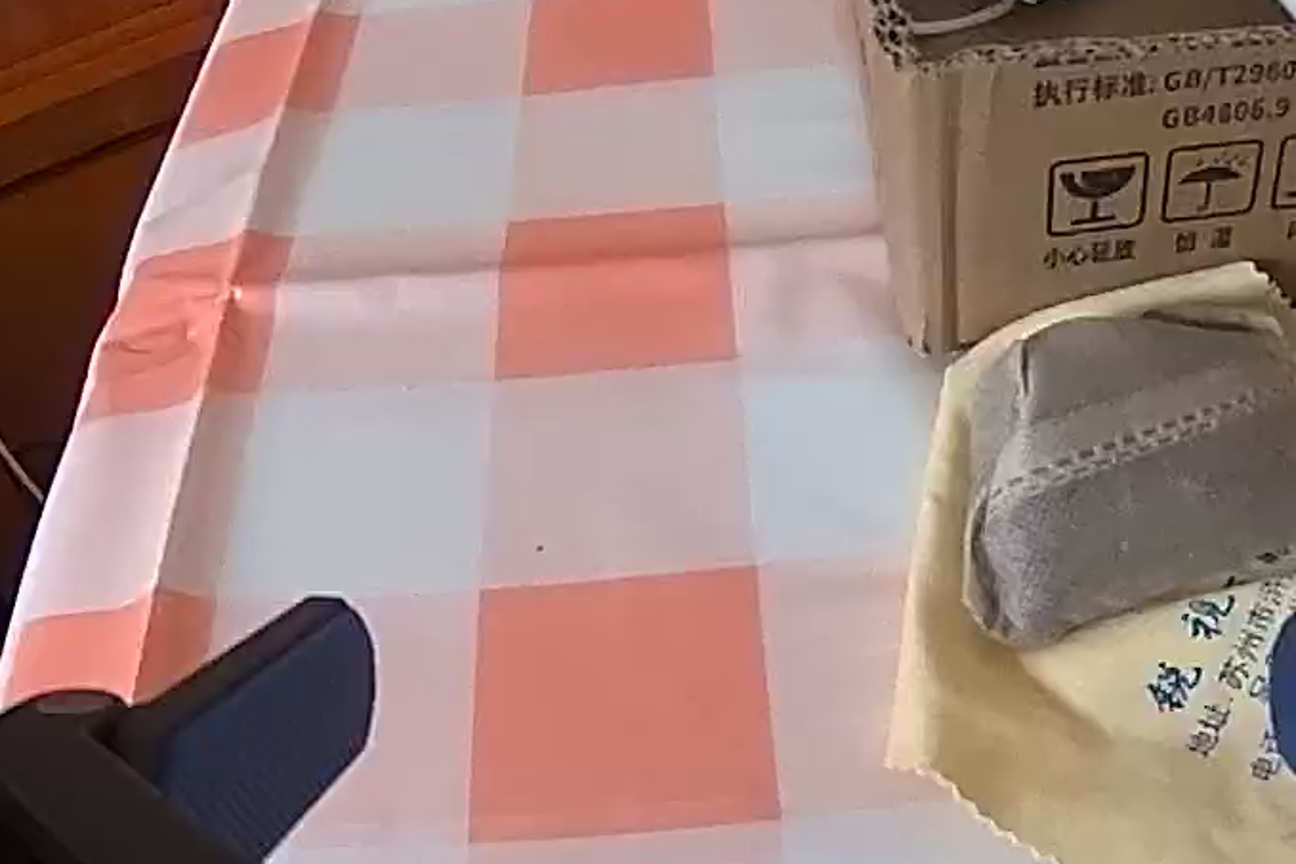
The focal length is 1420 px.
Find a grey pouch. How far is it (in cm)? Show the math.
Position in the image: (1149, 456)
Endpoints: (1100, 317), (1180, 595)
Apparent size = sqrt((1180 - 1100)^2 + (595 - 317)^2) = 289 px
Real size ≈ 5.6 cm
Distance = focal length * real size / apparent size = 1420 * 5.6 / 289 = 27.5 cm
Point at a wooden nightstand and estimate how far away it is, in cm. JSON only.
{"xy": [4, 67], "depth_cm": 54.8}
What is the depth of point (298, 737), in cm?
12.5
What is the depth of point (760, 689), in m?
0.256
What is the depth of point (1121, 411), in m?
0.263
